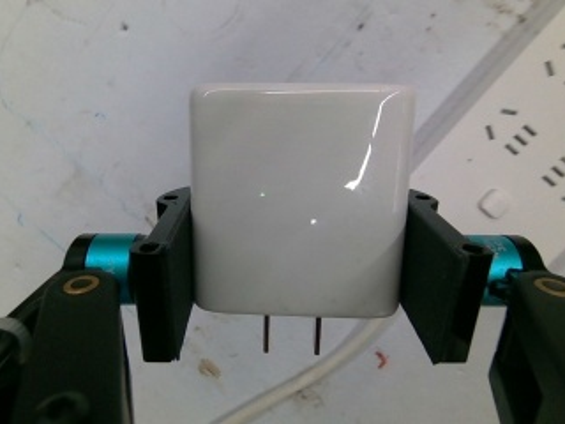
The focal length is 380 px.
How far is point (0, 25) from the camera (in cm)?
25.6
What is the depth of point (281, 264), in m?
0.091
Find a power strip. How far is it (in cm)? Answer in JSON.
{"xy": [527, 172], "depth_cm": 19.9}
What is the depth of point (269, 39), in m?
0.237
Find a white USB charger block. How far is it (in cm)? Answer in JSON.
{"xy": [301, 145], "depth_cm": 8.6}
